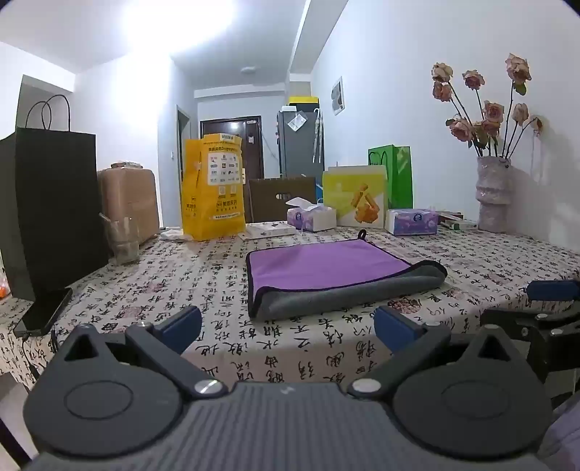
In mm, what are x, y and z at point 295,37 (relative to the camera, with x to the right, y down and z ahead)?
(95, -2565, 2698)

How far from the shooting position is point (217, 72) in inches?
144.28

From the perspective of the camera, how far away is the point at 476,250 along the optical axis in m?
0.53

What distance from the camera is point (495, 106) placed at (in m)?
0.52

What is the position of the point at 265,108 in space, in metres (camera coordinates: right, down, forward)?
(-0.438, -2.582, 4.819)

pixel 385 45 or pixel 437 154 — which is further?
pixel 385 45

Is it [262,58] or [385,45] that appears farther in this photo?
[262,58]

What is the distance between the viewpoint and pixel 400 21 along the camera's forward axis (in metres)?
1.09

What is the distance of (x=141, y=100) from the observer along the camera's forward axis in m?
2.56

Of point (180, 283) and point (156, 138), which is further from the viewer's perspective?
point (156, 138)

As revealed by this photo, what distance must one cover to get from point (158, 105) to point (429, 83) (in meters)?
2.92

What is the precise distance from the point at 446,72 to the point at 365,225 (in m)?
0.59

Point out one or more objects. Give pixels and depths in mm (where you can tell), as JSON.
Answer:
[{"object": "patterned tablecloth", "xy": [218, 275], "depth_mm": 478}, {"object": "green bag", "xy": [393, 176], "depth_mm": 840}, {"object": "purple towel", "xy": [326, 266], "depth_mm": 485}, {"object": "black bag", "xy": [51, 203]}, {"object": "green-yellow box", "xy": [357, 198], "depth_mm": 838}, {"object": "yellow bag", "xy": [212, 188], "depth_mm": 745}]

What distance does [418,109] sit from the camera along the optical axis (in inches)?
47.09

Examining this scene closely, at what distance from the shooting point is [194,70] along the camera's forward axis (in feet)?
11.21

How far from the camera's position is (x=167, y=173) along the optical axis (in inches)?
123.44

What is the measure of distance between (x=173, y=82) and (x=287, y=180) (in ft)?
9.73

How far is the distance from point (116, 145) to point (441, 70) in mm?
3268
